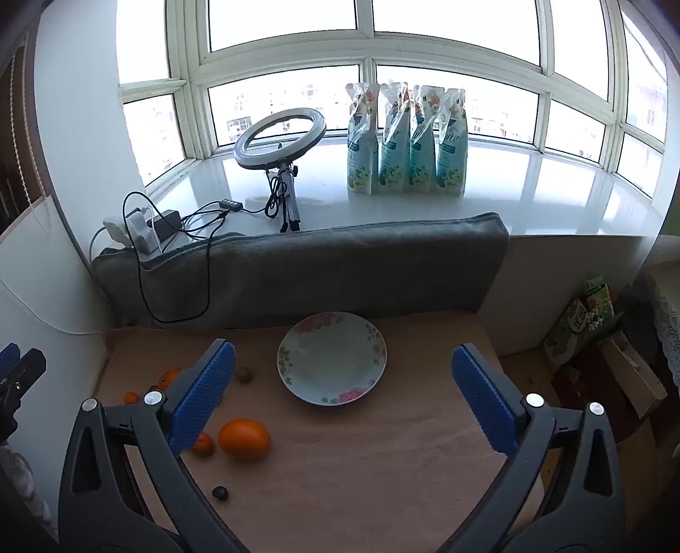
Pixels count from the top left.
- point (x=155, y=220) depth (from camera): 39.5cm
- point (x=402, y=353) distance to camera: 42.3cm
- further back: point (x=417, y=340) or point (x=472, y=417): Point (x=417, y=340)
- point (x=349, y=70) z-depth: 81.9cm
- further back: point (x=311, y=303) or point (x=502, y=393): Point (x=311, y=303)
